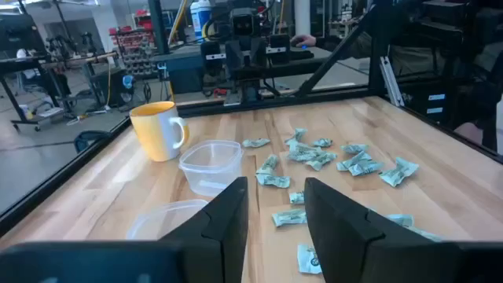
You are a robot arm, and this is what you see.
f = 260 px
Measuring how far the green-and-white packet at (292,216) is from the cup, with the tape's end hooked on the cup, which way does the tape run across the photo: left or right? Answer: Right
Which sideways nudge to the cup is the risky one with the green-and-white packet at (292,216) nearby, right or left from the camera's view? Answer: Right
